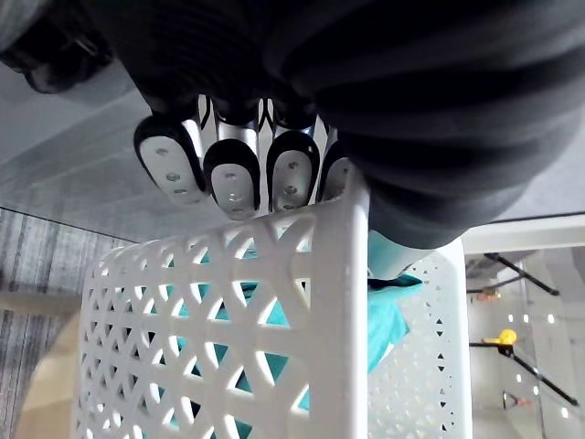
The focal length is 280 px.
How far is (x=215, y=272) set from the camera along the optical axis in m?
0.102

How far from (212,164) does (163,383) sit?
0.284ft

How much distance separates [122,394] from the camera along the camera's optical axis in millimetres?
128

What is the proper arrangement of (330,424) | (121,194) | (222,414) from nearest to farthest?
(330,424) < (222,414) < (121,194)

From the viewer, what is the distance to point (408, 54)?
44 mm

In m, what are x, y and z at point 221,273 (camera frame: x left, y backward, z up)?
(0.028, -0.100, -0.016)

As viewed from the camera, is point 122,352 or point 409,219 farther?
point 122,352

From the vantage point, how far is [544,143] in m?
0.051

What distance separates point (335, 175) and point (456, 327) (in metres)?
0.206

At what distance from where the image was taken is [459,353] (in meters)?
0.222

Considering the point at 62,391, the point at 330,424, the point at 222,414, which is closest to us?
the point at 330,424

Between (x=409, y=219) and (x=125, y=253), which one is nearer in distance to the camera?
(x=409, y=219)

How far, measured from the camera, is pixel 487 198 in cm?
6.5

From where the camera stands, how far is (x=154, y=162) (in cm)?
9.7

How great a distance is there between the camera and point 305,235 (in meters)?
0.081

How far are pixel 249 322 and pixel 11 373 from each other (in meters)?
0.749

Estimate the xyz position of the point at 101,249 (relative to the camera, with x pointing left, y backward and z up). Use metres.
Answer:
(0.508, -0.709, -0.051)

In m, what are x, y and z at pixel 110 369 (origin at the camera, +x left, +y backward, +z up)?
(0.094, -0.138, -0.069)

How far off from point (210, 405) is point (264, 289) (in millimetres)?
42

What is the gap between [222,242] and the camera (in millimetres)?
104

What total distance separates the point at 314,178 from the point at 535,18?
6.8cm

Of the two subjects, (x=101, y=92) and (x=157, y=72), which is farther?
(x=101, y=92)
